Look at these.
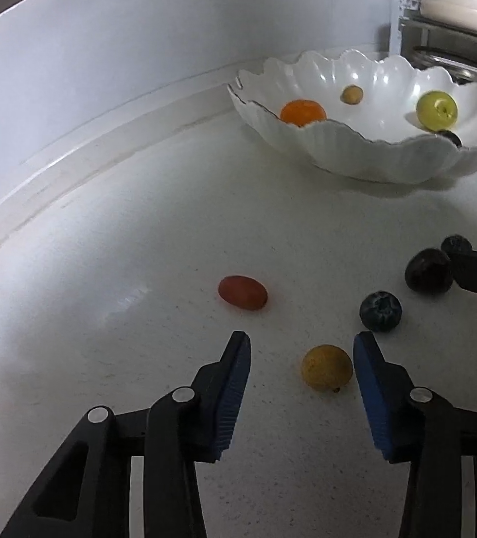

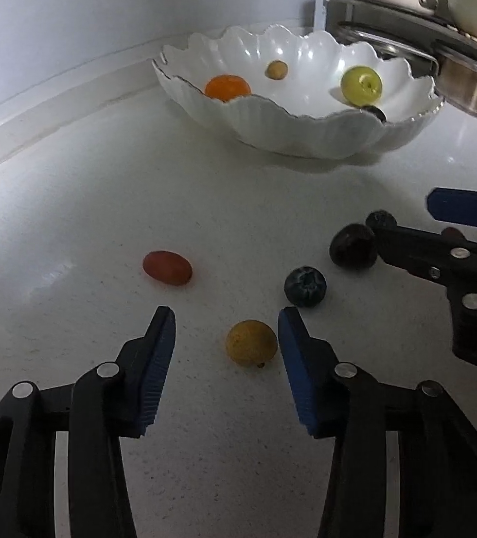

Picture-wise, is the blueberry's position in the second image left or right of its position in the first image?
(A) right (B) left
B

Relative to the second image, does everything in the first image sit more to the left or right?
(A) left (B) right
B

